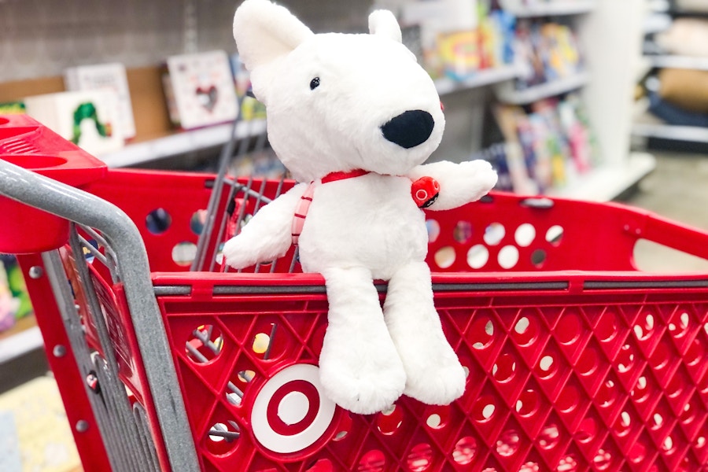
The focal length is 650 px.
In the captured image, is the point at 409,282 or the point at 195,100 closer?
the point at 409,282

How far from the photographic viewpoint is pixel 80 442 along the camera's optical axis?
983 millimetres

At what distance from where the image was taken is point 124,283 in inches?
23.3

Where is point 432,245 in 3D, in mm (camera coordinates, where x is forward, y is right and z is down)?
(1295, 156, 18)

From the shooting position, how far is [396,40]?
832mm

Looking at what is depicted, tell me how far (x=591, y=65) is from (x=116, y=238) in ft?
11.4

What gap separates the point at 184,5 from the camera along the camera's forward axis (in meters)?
1.96

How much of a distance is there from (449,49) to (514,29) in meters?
0.71

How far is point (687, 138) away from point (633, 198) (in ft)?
5.12

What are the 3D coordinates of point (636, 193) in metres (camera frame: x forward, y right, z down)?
(3.96, 1.72, -0.26)

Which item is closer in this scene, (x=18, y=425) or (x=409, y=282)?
(x=409, y=282)

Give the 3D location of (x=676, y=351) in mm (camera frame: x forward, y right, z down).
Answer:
(980, 486, 174)

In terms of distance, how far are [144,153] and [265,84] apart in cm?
93

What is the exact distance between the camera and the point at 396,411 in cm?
87

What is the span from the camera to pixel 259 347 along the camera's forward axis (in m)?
1.26

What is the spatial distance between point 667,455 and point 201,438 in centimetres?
76

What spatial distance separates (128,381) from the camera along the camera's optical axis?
2.39 ft

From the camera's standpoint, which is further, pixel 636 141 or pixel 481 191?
pixel 636 141

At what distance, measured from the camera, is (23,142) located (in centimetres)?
72

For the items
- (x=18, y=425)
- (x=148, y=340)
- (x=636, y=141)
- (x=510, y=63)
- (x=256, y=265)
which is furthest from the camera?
(x=636, y=141)

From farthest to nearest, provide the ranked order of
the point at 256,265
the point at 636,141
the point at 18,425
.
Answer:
the point at 636,141 > the point at 18,425 > the point at 256,265

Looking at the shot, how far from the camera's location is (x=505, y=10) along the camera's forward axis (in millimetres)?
2773

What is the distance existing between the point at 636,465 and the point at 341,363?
589mm
